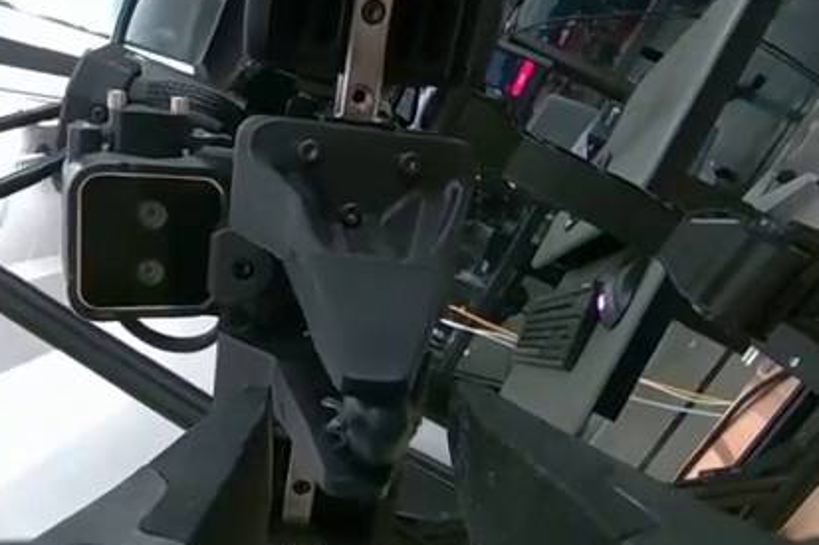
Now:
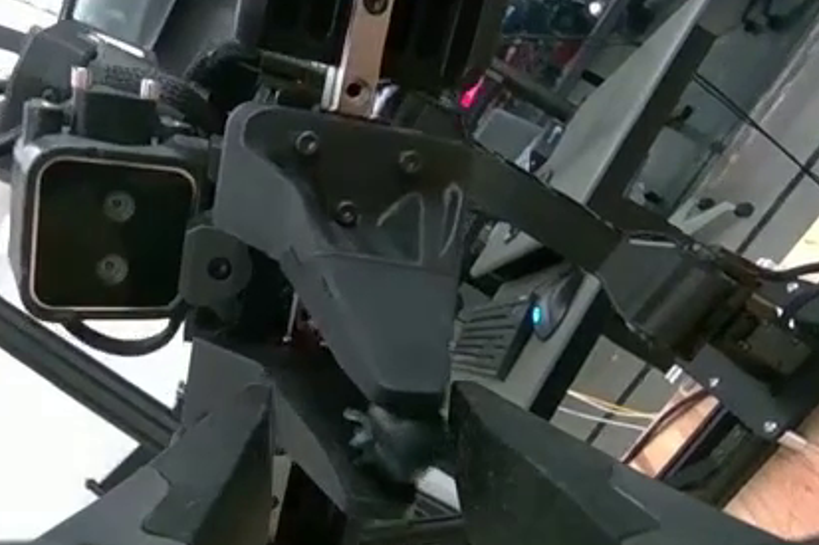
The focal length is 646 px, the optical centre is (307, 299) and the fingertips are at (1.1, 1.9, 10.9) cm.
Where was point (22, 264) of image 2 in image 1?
[70, 270]
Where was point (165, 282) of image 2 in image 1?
[198, 282]
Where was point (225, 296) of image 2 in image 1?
[249, 294]
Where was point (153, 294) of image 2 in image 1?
[190, 293]
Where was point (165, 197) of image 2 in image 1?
[196, 204]
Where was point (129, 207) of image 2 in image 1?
[163, 214]
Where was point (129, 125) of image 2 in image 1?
[161, 140]
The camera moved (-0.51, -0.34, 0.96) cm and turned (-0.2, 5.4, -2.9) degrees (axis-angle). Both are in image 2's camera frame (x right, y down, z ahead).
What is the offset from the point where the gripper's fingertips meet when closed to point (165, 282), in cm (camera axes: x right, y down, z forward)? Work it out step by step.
Same point in image 1: (198, 282)
Lens distortion: too large to triangulate
Depth ≈ 19.9 cm
Right of the camera = (x - centre x) × depth / focal length = (165 - 307) × 19.9 / 646 = -4.4 cm
Down from the camera = (y - centre y) × depth / focal length = (282 - 299) × 19.9 / 646 = -0.5 cm
From the fingertips = (right, down, depth) - fingertips = (-4.4, -0.5, 19.9) - (1.1, 1.9, 10.9) = (-5.5, -2.4, 9.0) cm
Between the fingers? no
